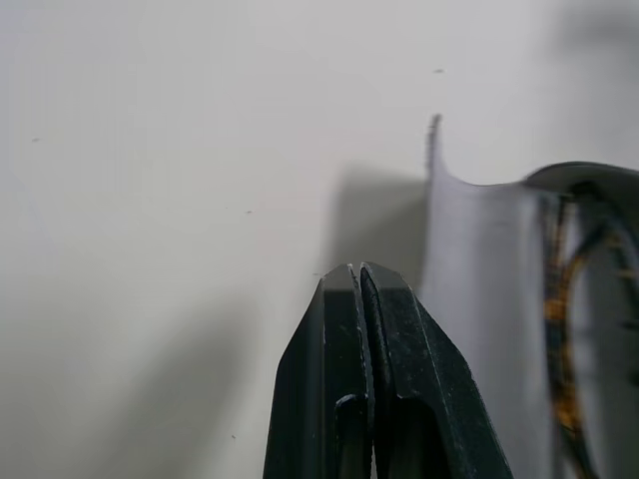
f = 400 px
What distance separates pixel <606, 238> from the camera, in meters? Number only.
0.149

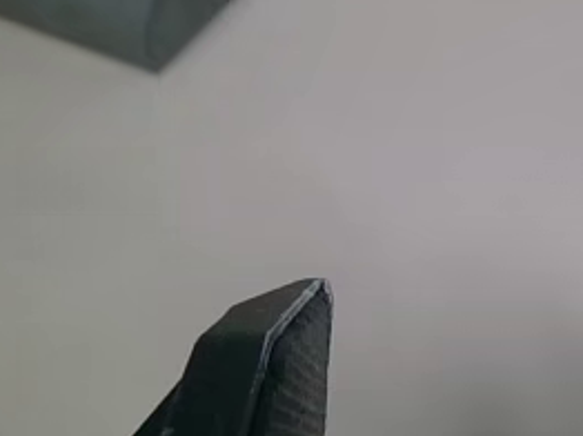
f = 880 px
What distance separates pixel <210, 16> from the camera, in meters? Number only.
0.282

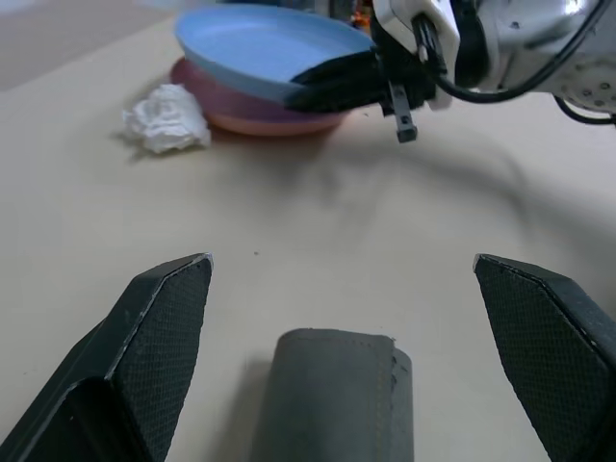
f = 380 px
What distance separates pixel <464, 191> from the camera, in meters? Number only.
0.299

